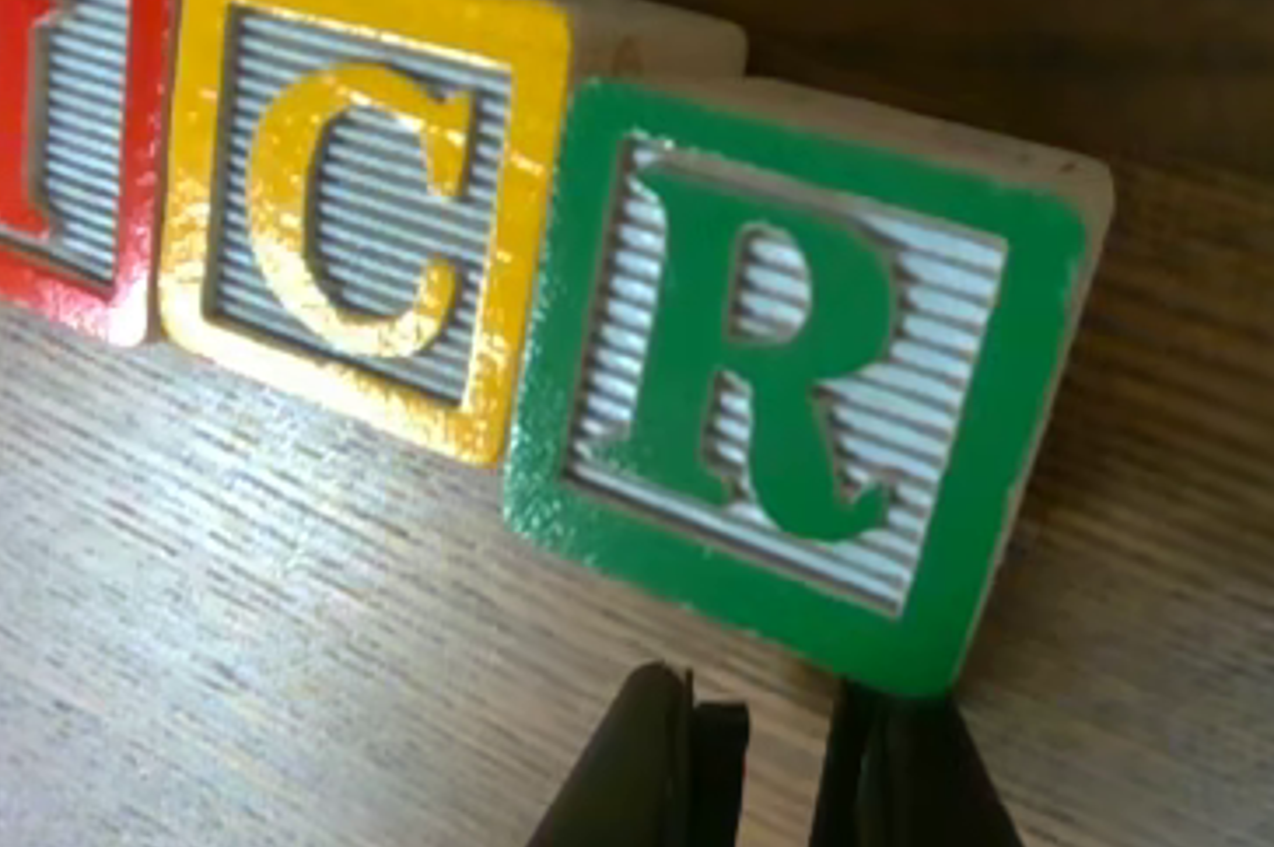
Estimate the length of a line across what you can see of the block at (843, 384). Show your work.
Physical size ≈ 3.0 cm
Edges: (538, 301), (1038, 438)
Size in the image = sqrt((1038 - 538)^2 + (438 - 301)^2) = 518 px
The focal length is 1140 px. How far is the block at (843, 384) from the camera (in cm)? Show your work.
Depth = focal length * physical size / size in the image = 1140 * 3.0 / 518 = 6.6 cm
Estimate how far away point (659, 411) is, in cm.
6.8
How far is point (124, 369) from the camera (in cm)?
12.8
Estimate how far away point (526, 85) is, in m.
0.068
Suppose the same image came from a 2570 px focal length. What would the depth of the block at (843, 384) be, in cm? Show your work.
Depth = focal length * physical size / size in the image = 2570 * 3.0 / 518 = 14.9 cm
